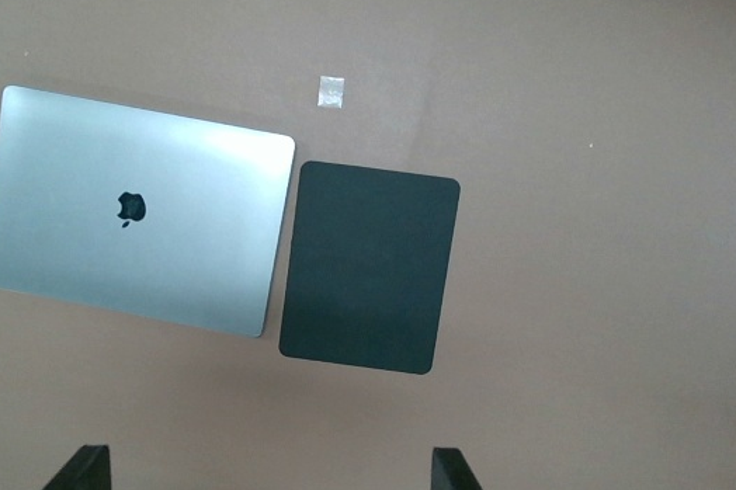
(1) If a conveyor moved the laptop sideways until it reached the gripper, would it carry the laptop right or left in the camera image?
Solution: Right
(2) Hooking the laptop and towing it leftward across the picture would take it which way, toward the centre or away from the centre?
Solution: Away from the centre
